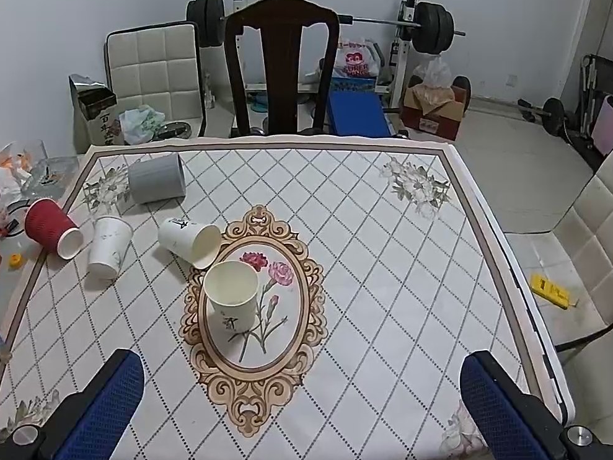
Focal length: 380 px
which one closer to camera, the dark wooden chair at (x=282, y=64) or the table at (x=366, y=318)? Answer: The table sits closer.
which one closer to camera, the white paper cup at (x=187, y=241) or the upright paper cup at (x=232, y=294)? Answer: The upright paper cup sits closer.
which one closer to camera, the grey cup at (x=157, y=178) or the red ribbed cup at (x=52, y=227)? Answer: The red ribbed cup sits closer.
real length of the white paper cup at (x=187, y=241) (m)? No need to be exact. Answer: 0.10 m, roughly.
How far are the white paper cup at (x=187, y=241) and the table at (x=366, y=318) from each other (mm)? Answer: 291 mm
